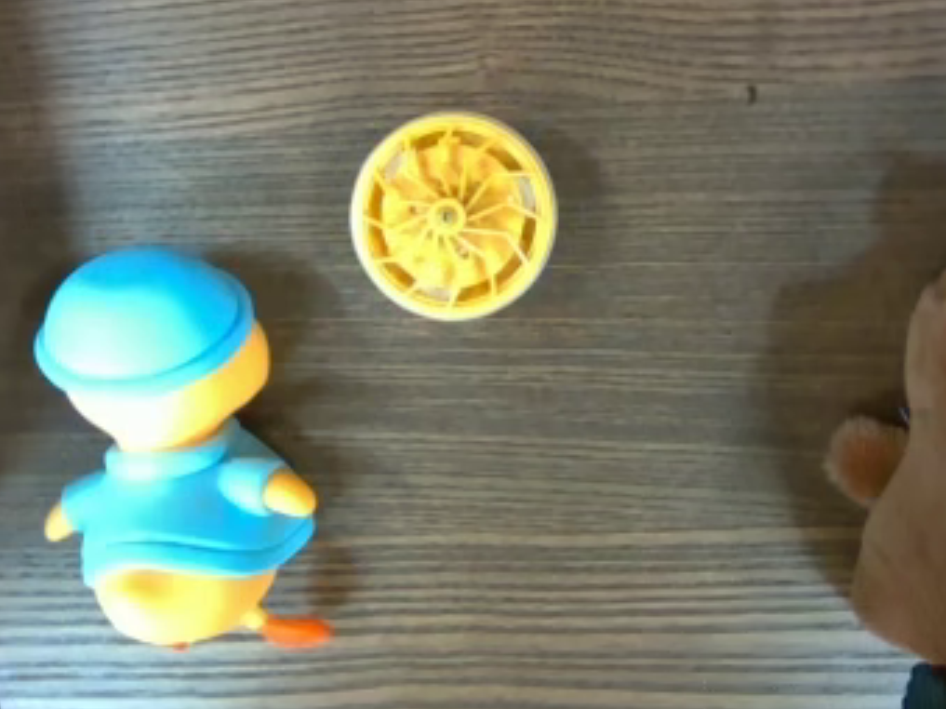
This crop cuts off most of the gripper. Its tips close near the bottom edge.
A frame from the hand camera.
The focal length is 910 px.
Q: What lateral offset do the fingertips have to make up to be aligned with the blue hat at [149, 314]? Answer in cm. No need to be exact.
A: 7 cm to the left.
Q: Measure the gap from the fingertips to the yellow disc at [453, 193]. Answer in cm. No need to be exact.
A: Roughly 15 cm.
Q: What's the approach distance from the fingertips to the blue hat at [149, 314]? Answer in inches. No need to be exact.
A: Close to 5 in.
